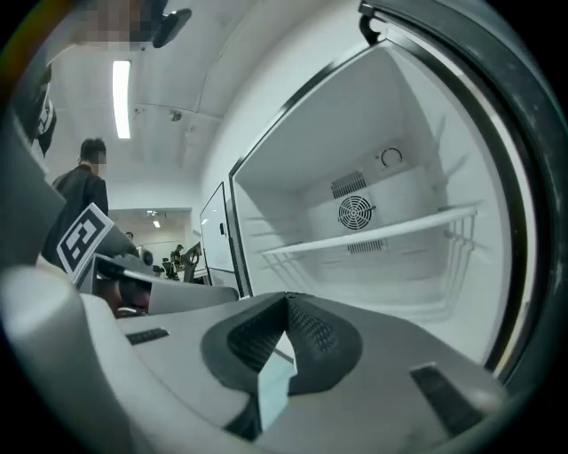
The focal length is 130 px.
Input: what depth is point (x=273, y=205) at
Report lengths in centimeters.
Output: Depth: 35.7 cm.
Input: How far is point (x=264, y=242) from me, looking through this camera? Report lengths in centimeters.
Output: Roughly 31.5 cm from the viewpoint.
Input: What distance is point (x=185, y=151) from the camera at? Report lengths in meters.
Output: It's about 2.196 m away.
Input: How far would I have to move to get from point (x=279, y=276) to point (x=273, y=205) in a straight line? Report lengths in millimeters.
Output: It's about 185 mm.
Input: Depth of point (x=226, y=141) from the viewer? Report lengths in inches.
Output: It's 63.7 in away.
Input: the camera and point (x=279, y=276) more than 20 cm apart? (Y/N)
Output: Y
